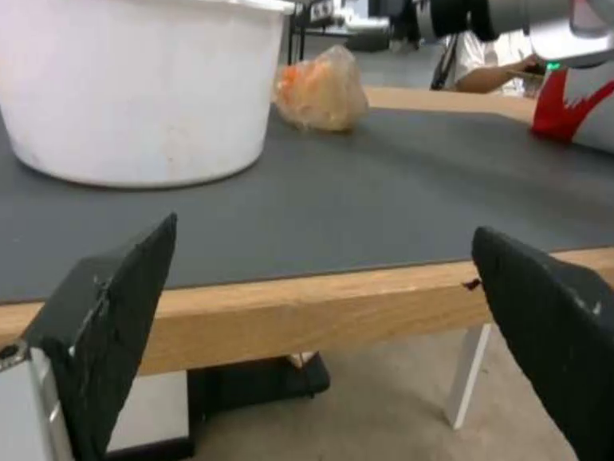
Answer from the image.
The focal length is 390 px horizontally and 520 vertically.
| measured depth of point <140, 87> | 22.7 centimetres |
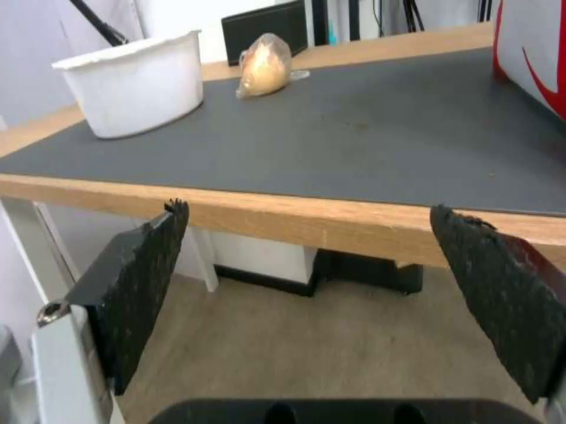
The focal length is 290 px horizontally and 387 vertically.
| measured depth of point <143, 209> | 31.4 centimetres |
